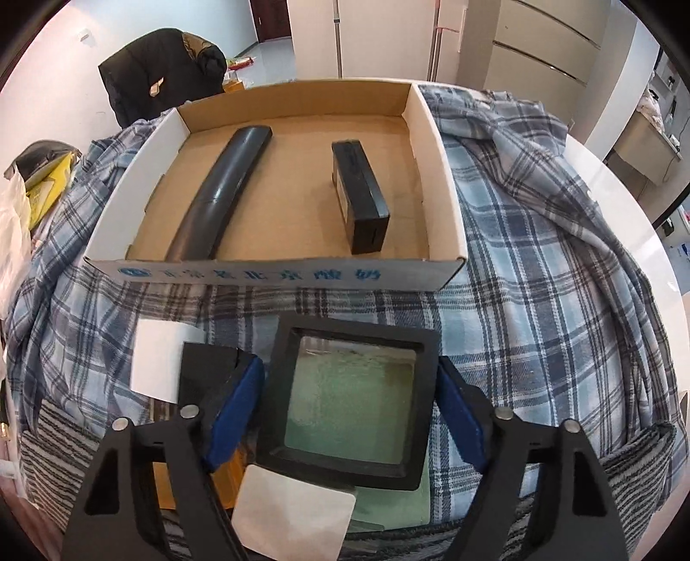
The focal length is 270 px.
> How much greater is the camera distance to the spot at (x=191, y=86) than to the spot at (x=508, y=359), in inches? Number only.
27.7
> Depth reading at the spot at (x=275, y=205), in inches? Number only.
6.8
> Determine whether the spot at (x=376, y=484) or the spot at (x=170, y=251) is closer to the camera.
spot at (x=376, y=484)
